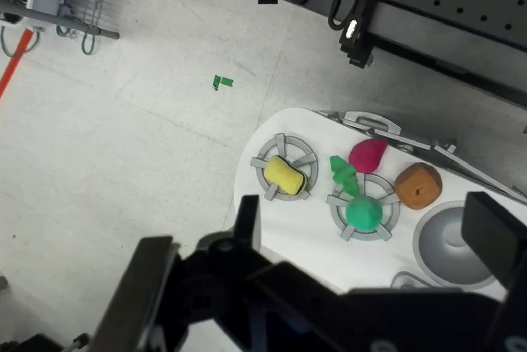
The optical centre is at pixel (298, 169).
> What would the coordinates of the burner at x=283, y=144 be in the camera's reference frame (x right, y up, z forward), in inches?
(-1.1, 2.1, 31.0)
> Output the position of the green ball relative to the camera: x, y, z in inches, axes x right, y up, z forward.
(4.8, -2.8, 27.1)
